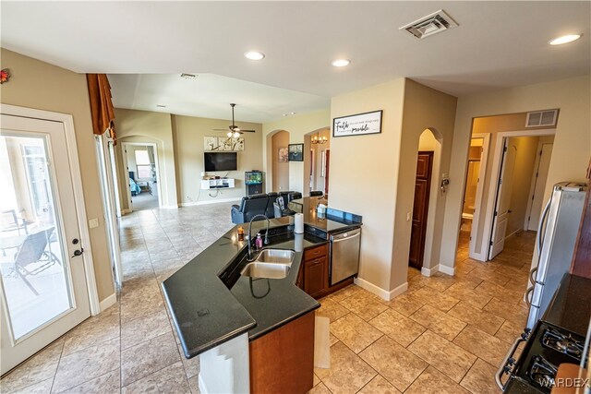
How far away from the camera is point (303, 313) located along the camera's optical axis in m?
1.60

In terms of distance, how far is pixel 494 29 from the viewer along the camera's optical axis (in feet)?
5.39

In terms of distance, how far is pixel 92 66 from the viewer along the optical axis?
2.36 metres

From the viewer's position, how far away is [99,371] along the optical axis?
2.05 m

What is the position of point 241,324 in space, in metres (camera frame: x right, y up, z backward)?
(-0.31, -0.72, -1.34)

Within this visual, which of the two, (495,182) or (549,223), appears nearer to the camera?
(549,223)

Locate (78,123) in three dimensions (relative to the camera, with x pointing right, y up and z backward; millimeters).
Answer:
(-2347, 797, -2562)

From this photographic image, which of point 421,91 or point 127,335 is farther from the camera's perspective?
point 421,91

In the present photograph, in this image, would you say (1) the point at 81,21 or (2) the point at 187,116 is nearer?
(1) the point at 81,21

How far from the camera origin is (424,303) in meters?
3.10

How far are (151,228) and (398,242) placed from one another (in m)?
5.82

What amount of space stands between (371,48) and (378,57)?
0.22 m

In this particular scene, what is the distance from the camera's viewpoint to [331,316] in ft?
9.21

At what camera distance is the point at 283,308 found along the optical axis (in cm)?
164

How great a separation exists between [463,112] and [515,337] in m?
2.93

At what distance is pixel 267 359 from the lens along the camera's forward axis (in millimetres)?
1498

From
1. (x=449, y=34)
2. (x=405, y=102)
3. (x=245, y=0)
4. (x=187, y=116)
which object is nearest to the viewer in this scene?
(x=245, y=0)

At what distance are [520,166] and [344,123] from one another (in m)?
4.28

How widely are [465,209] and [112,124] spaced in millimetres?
9325

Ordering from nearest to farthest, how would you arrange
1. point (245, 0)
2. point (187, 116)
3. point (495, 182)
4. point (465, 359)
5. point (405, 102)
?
point (245, 0) < point (465, 359) < point (405, 102) < point (495, 182) < point (187, 116)

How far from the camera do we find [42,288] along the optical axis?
2.38 meters

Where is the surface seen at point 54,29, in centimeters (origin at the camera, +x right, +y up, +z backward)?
(-168, 117, -165)

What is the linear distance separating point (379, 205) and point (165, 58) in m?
2.84
